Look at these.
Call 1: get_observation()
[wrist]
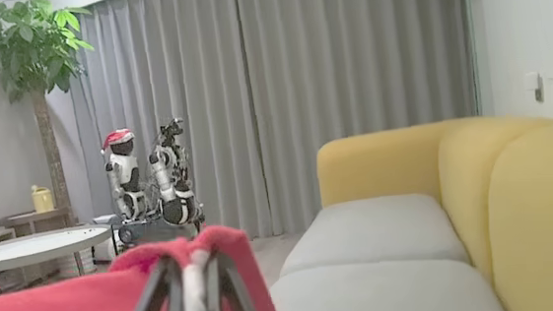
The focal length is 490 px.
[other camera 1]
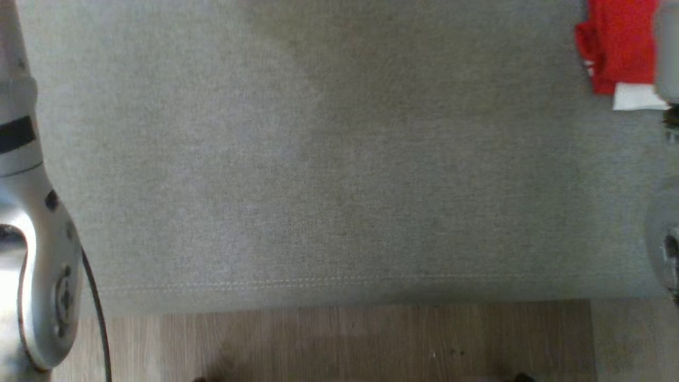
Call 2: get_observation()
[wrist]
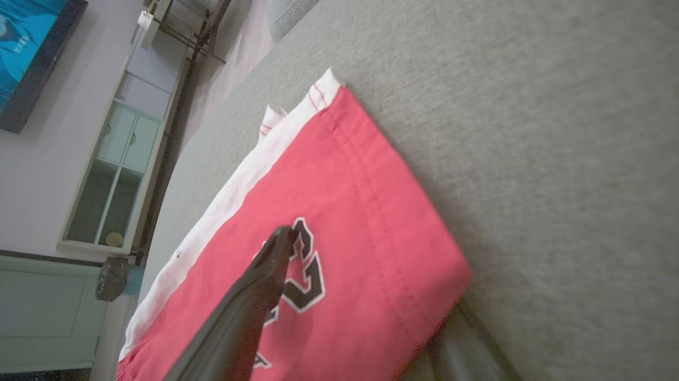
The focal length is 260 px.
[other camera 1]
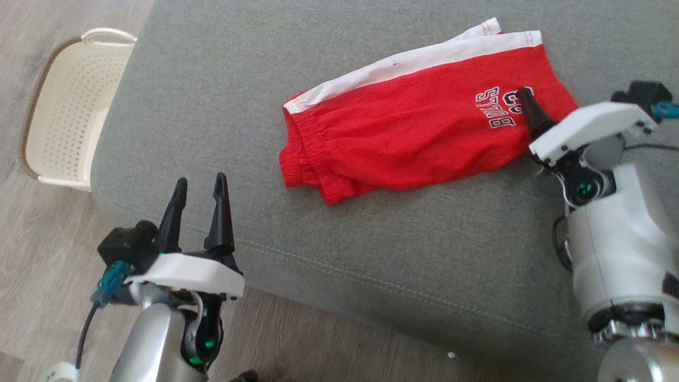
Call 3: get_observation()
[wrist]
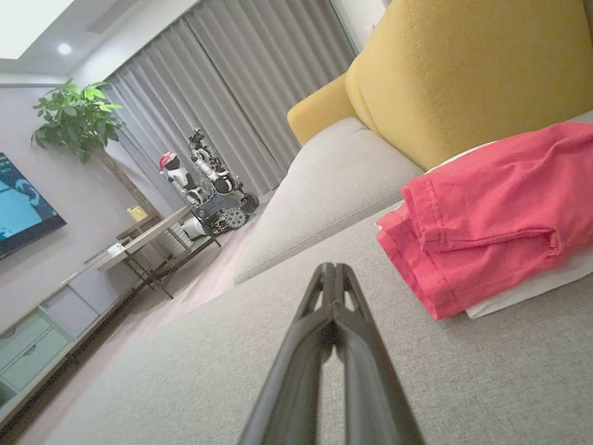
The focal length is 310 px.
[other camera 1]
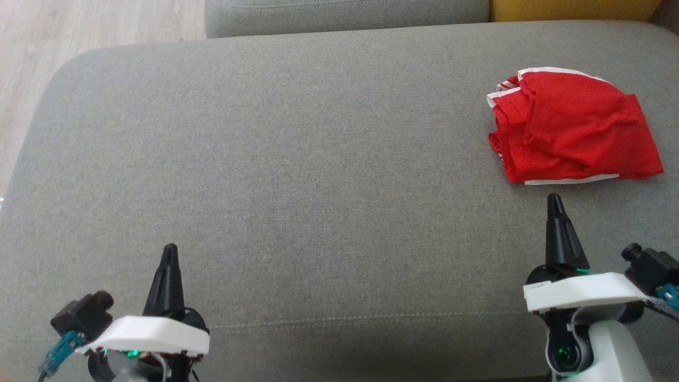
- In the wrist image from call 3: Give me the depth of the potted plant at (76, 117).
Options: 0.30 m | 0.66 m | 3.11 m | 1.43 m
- 3.11 m
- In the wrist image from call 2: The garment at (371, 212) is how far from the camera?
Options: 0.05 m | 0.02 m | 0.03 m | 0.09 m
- 0.09 m
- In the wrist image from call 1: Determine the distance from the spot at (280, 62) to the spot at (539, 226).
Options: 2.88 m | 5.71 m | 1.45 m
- 2.88 m
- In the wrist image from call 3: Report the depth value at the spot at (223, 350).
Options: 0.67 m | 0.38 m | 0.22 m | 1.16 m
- 0.38 m
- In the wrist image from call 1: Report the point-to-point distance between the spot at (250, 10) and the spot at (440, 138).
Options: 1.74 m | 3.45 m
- 1.74 m
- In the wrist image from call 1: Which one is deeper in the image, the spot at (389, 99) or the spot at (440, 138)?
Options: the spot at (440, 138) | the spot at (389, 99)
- the spot at (389, 99)
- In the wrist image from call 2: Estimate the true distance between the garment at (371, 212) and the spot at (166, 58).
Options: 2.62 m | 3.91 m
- 2.62 m
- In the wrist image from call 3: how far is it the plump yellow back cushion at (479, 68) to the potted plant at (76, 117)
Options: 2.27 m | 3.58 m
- 3.58 m
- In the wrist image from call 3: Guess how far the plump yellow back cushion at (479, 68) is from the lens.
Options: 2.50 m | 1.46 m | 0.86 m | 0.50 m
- 0.50 m
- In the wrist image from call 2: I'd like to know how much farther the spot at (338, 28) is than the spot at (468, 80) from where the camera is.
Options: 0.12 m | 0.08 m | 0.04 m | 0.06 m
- 0.08 m
